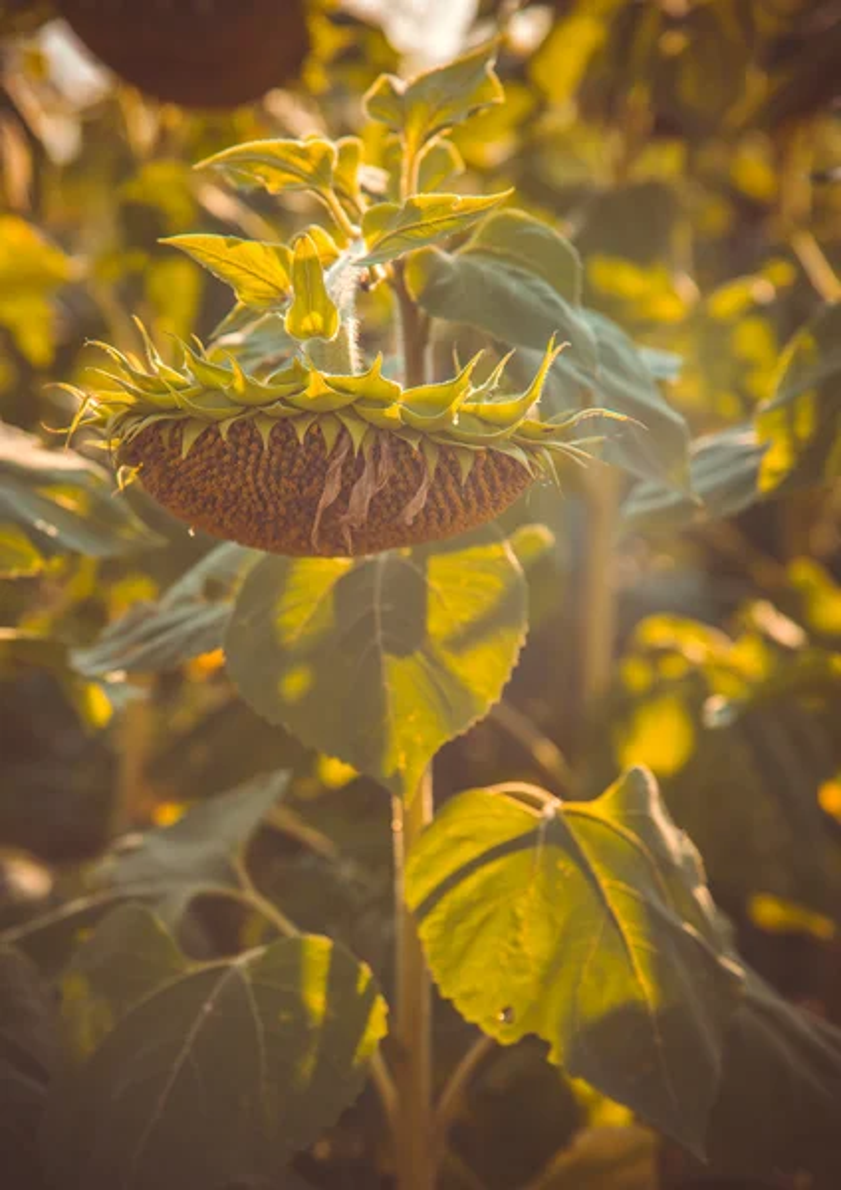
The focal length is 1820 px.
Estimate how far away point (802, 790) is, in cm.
128.1
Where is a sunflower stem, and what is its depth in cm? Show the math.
Pixel: (411, 1008)
Edges: (415, 1187), (427, 770)
Span in the image = sqrt((427 - 415)**2 + (1187 - 770)**2) = 417 px
Actual span ~ 20.5 cm
Distance from the camera = focal length * actual span / span in the image = 1820 * 20.5 / 417 = 89.5 cm
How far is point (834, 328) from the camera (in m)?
0.896
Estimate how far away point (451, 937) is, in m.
0.816
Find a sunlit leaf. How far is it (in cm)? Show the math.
Pixel: (582, 941)
Edges: (451, 802), (717, 1087)
Span in the image = sqrt((717 - 451)**2 + (1087 - 802)**2) = 390 px
Actual span ~ 17.5 cm
Distance from the camera = focal length * actual span / span in the image = 1820 * 17.5 / 390 = 81.7 cm
